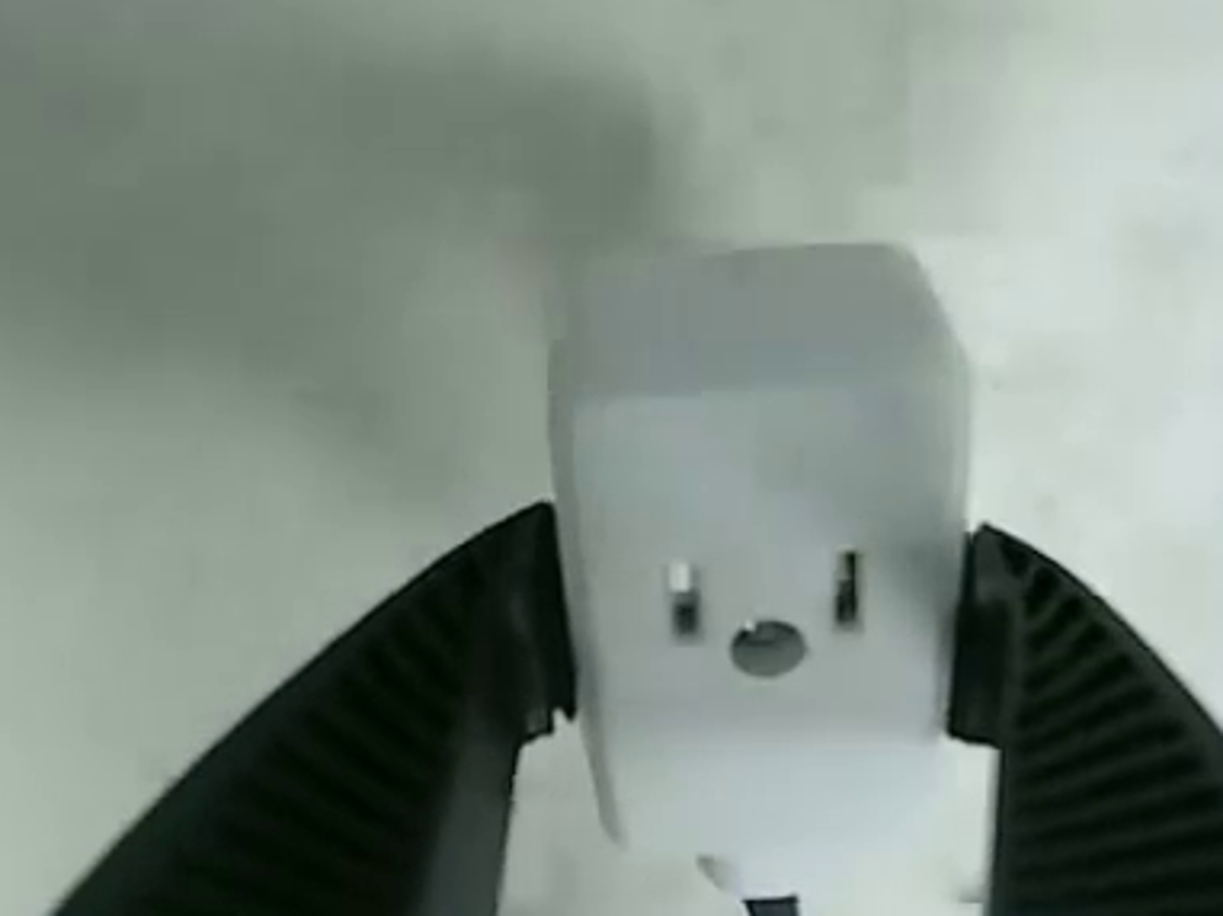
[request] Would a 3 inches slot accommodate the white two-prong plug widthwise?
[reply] Yes
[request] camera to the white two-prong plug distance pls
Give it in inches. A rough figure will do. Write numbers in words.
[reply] Four inches
